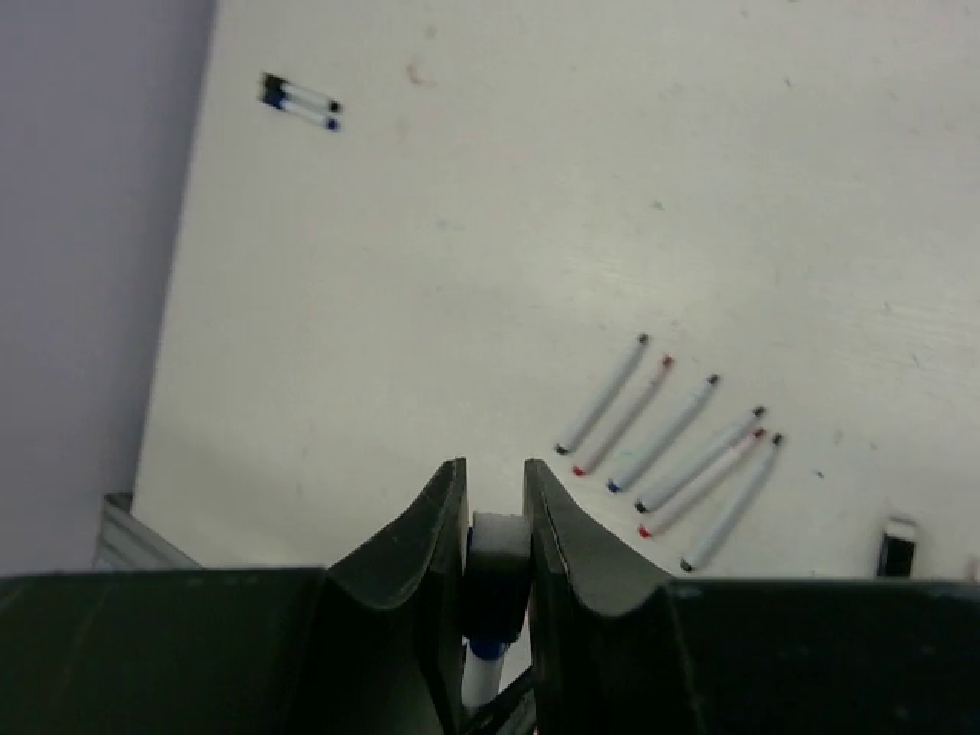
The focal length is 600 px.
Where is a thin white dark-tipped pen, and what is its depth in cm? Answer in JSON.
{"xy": [576, 432], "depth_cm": 36.8}
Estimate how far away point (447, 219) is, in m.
0.44
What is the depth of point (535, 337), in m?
0.39
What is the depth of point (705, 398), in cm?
33.0
